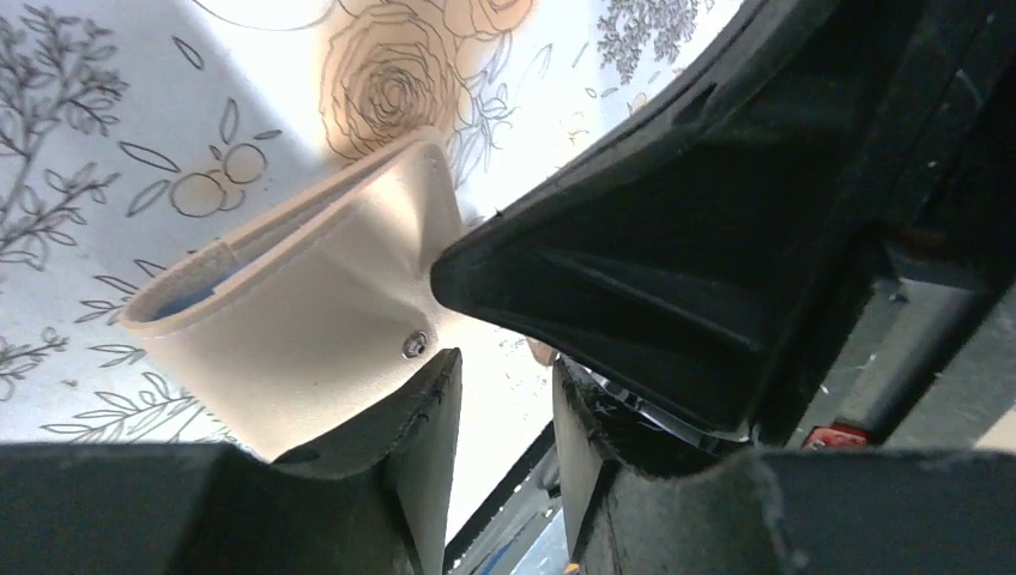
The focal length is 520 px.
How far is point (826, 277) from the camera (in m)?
0.08
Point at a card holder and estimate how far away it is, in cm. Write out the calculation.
Position in the image: (294, 320)
Edge pixels: (183, 385), (463, 229)
Span in the image = sqrt((463 - 183)**2 + (385 - 229)**2) = 321 px
Real span ~ 7.6 cm
Depth = focal length * real span / span in the image = 520 * 7.6 / 321 = 12.3 cm
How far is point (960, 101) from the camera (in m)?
0.06
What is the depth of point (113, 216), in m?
0.09
